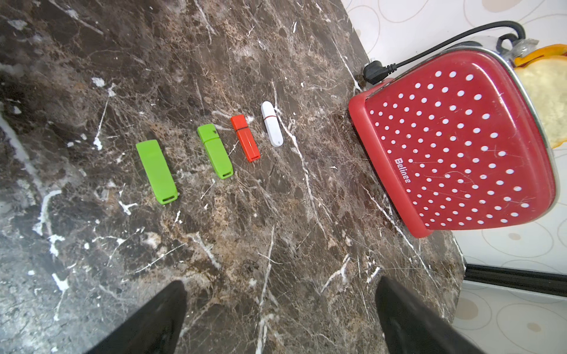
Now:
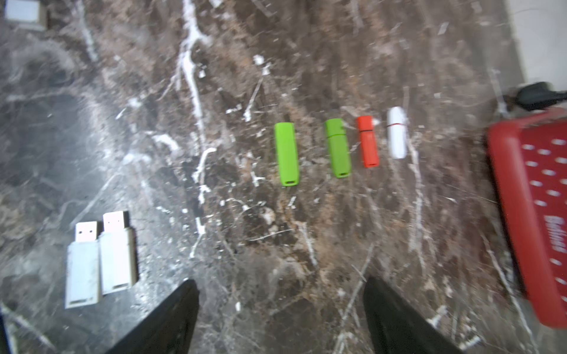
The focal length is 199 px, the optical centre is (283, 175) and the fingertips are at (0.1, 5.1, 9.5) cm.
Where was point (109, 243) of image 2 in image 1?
out of view
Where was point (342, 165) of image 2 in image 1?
[224, 167]
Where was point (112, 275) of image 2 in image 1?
out of view
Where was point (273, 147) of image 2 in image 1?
[140, 169]
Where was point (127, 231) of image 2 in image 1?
out of view
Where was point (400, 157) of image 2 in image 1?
[280, 145]
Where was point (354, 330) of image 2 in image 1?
[274, 310]
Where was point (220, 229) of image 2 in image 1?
[91, 275]
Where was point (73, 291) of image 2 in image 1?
out of view
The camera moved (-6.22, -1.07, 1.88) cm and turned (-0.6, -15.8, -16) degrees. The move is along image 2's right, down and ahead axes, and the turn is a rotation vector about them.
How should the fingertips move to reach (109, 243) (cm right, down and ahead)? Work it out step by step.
Match in image 1: out of view, so can't triangulate
Estimated depth ≈ 14.6 cm
Right of the camera ≈ -12.8 cm
Down from the camera ≈ 4.7 cm
From the fingertips = (right, down, depth) - fingertips = (-12.8, 4.7, 14.6) - (0.1, 5.1, 9.5) = (-12.9, -0.4, 5.1) cm
Between the fingers? no
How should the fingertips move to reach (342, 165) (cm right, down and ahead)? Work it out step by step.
Match in image 1: (224, 167)
Lens distortion: small
Without the rotation = (224, 167) rotated by (0.6, 15.8, 16) degrees = (284, 157)
Shift in x = 284 - 342 = -58 px
Pixels from centre = 284 - 283 = 1 px
Depth = (focal length · move right - pixels from centre · move ahead) / shift = (199 · (-6.22) - 1 · 1.88) / (-58) = (-1237.78 - 1.88) / (-58) = -1239.66 / (-58) = 21.4 cm
Right of the camera = (x - centre x) · depth / focal length = (342 - 283) · 21.4 / 199 = 6.3 cm
Down from the camera = (y - centre y) · depth / focal length = (165 - 175) · 21.4 / 199 = -1.1 cm
From the fingertips = (right, down, depth) - fingertips = (6.3, -1.1, 21.4) - (0.1, 5.1, 9.5) = (6.2, -6.2, 11.9) cm
Between the fingers? no
